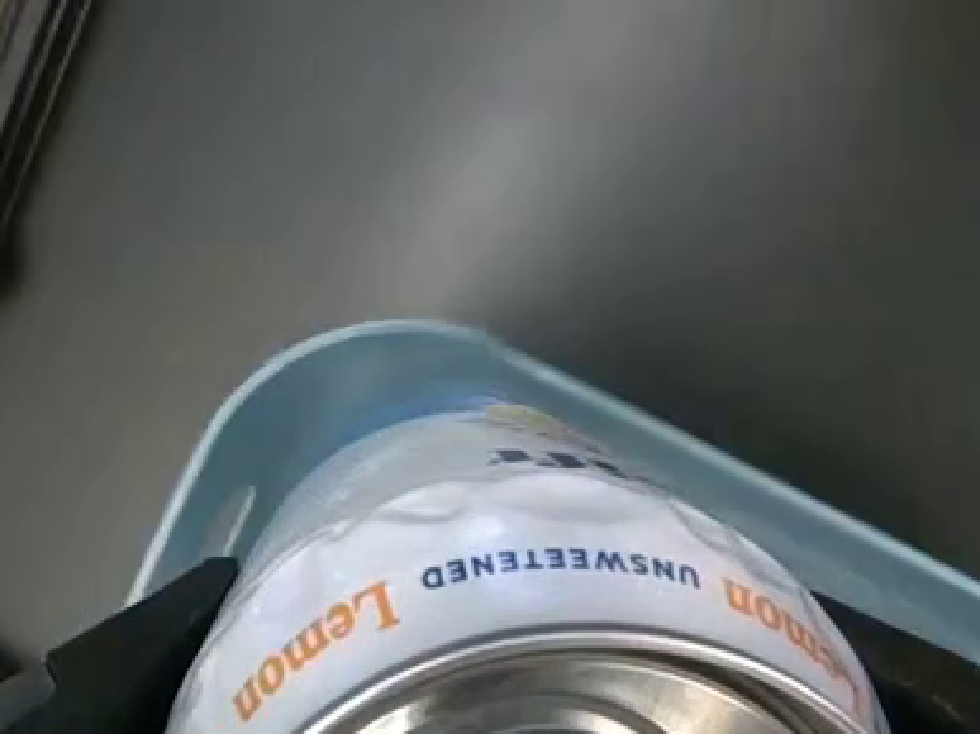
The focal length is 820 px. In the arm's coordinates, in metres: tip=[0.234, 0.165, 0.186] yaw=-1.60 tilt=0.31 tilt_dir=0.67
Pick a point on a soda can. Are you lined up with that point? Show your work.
Soda can: pixel (487, 596)
Going straight down, the gripper lands at: (489, 607)
Error right in the image ≈ 0.005 m
Error up in the image ≈ 0.014 m
Image right, in the arm's axes = (cos(yaw), sin(yaw)) = (cos(-1.60), sin(-1.60)) = (-0.029, -1.000)
Image up, in the arm's axes = (-sin(yaw), cos(yaw)) = (1.000, -0.029)
Move = error right · image right + error up · image up = 0.005 · (-0.029, -1.000) + 0.014 · (1.000, -0.029) = (0.014, -0.005) m
New position = tip + move = (0.234, 0.165) + (0.014, -0.005) = (0.248, 0.160) m
Length of the move = √(0.014² + (-0.005)²) = 0.015 m
Lined up (within 0.02 m)? 0.015 < 0.02, so yes
